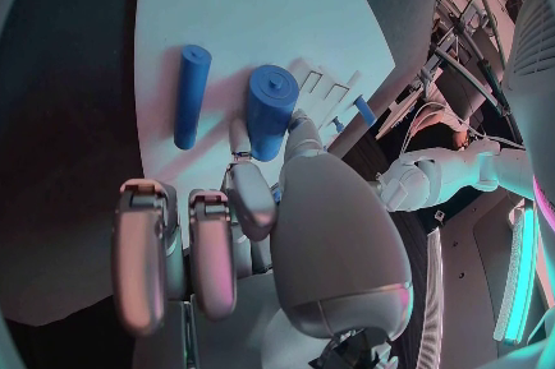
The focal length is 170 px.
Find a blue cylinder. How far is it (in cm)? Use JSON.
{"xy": [196, 60], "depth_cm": 6.5}
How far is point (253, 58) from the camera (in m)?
0.101
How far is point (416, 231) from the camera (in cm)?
195.6
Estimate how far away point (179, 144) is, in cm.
9.4
